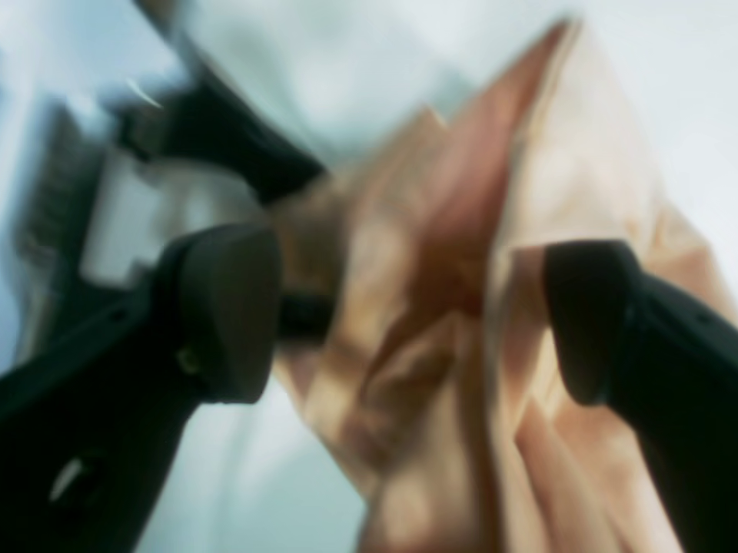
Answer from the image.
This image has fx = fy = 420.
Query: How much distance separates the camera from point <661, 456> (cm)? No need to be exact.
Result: Roughly 6 cm
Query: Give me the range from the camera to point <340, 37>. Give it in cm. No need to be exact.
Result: Roughly 24 cm
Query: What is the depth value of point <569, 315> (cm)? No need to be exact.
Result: Roughly 8 cm
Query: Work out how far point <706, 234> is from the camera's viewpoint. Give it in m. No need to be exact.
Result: Roughly 0.21 m
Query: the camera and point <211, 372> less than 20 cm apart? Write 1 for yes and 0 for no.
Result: 1
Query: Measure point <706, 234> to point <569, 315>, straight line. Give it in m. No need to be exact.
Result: Roughly 0.19 m
